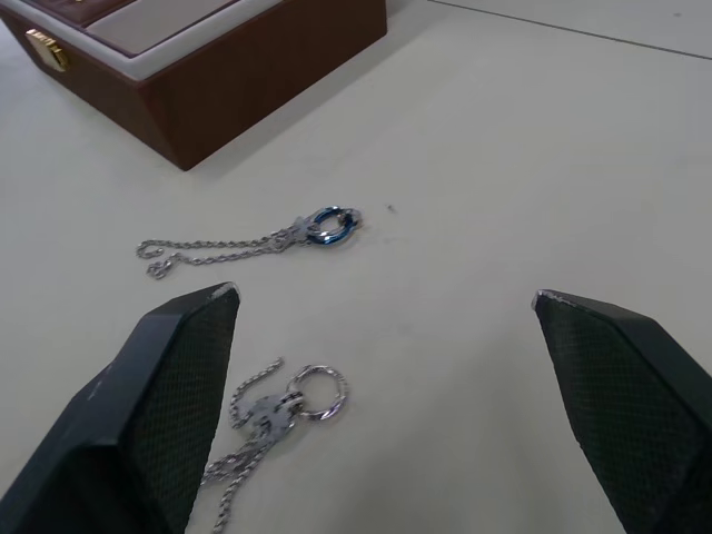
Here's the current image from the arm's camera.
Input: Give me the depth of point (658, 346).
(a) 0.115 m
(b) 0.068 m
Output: b
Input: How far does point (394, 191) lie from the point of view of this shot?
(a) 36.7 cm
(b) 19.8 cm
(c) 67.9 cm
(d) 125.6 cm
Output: b
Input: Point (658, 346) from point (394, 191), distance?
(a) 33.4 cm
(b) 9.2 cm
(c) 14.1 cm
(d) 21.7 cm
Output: c
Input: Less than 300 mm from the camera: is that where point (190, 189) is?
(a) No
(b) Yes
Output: b
